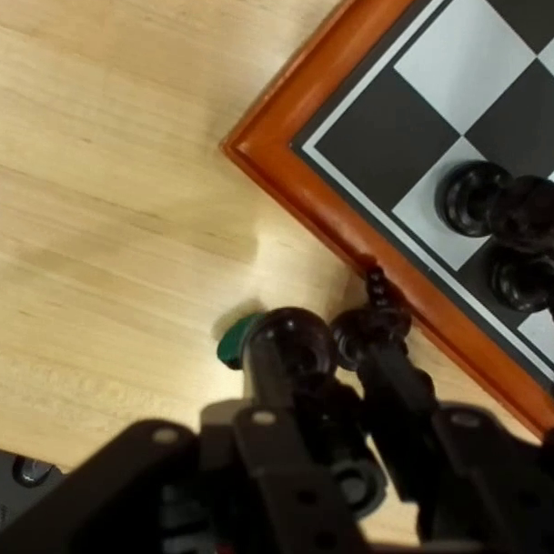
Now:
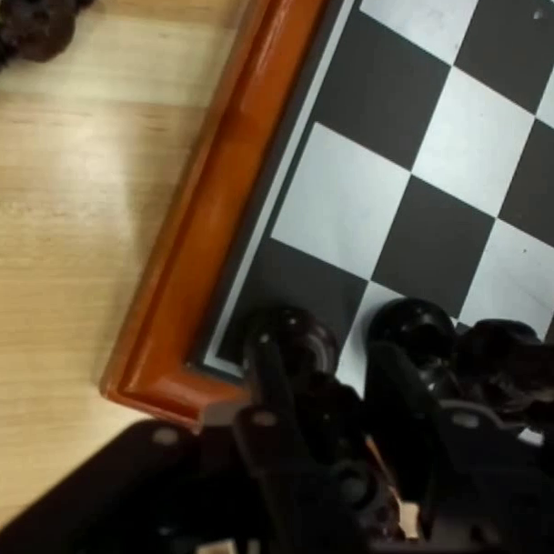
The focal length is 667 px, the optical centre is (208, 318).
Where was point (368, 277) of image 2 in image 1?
[462, 133]
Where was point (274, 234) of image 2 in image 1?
[397, 65]
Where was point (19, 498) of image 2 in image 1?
[134, 204]
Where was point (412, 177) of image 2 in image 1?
[535, 61]
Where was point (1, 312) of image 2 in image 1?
[170, 58]
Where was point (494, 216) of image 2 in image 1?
out of view
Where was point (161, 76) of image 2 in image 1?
out of view
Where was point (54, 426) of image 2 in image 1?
[177, 161]
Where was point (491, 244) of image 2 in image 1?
out of view
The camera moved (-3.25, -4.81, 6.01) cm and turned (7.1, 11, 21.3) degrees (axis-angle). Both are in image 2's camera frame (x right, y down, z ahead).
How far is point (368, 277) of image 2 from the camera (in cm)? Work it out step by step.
In image 1: (462, 133)
Lens distortion: small
With the camera's turn undone = (462, 133) rotated by (-7.1, -11, -21.3) degrees = (259, 173)
Disparity in x = 259 − 368 = -109 px
Pixels from centre = 259 − 208 = 51 px
Depth = (focal length × move right − pixels from centre × move ahead) ÷ disparity = (667 × (-3.25) − 51 × 6.01) ÷ (-109) = (-2167.75 − 306.51) ÷ (-109) = -2474.26 ÷ (-109) = 22.7 cm
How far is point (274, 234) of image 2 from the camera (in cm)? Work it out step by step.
In image 1: (397, 65)
Lens distortion: small
With the camera's turn undone = (397, 65) rotated by (-7.1, -11, -21.3) degrees = (180, 134)
Disparity in y = 134 − 234 = -100 px
Pixels from centre = 134 − 318 = -184 px
Depth = (focal length × move down − pixels from centre × move ahead) ÷ disparity = (667 × (-4.81) − (-184) × 6.01) ÷ (-100) = (-3208.27 − (-1105.84)) ÷ (-100) = -2102.43 ÷ (-100) = 21.0 cm
